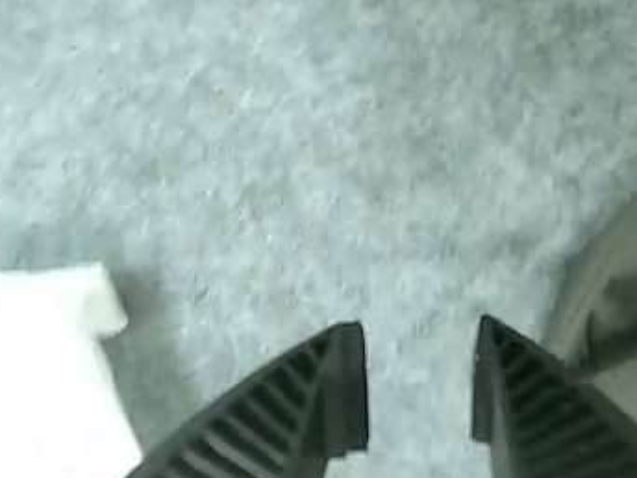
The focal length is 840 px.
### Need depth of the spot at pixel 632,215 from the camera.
18.8 cm

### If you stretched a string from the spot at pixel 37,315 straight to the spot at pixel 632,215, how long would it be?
15.2 cm

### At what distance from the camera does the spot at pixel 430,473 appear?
21.6 cm

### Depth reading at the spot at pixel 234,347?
22.6 cm

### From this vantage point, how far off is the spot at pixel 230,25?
20.7 cm

